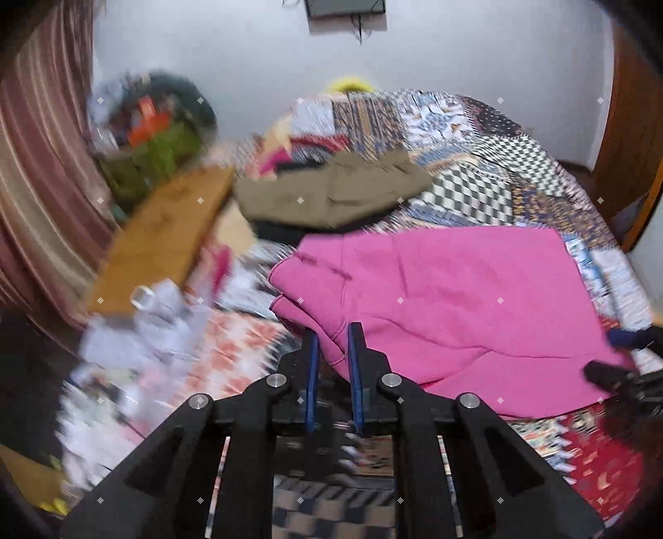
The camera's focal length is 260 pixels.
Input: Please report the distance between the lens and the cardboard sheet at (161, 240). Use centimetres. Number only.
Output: 50.9
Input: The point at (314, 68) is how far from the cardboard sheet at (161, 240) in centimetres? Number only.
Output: 124.7
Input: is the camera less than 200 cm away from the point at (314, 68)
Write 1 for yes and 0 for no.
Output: 1
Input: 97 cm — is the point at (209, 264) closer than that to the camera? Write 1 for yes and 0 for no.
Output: 1
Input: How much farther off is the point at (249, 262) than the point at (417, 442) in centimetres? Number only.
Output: 32.8
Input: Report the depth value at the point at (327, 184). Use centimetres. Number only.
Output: 46.5
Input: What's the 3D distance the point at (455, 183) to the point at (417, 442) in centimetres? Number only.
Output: 36.6
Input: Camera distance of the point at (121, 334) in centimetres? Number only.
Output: 42.2
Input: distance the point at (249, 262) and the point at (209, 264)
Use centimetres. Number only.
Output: 10.2
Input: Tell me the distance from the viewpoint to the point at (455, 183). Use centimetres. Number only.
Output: 33.2
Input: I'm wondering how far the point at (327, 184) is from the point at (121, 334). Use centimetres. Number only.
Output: 57.1
